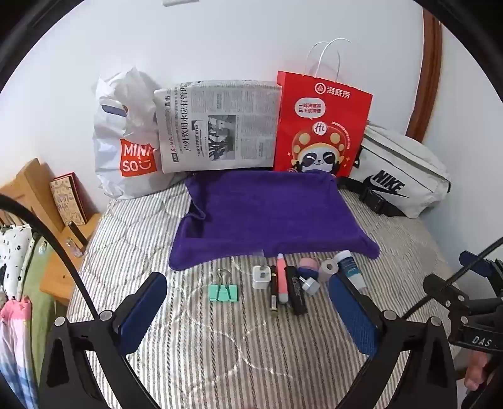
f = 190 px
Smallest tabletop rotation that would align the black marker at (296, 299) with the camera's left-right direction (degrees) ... 81
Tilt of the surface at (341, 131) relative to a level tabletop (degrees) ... 82
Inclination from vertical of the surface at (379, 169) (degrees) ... 12
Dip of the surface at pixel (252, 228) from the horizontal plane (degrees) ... 1
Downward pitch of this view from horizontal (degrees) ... 41
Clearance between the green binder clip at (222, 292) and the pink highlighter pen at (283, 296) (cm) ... 6.2
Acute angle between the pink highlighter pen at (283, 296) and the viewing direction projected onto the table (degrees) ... 3
